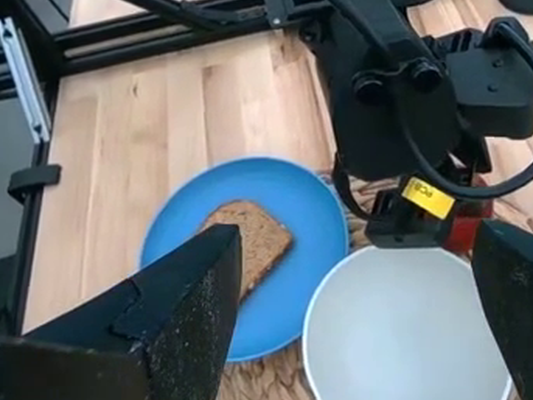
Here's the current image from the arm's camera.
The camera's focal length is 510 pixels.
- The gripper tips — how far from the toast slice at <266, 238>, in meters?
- About 0.387 meters straight-line.
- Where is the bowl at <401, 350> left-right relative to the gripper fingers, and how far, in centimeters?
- I'd say 5.8 centimeters right.
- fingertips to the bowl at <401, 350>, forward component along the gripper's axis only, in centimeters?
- That'd be 22.3 centimeters.
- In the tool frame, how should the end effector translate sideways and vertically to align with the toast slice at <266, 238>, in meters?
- Go 0.058 meters left and 0.198 meters down.
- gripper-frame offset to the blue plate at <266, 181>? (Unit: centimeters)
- Go 6.2 centimeters left, 16.2 centimeters down and 38.0 centimeters forward.
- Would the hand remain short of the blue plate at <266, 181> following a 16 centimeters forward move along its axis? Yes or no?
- yes
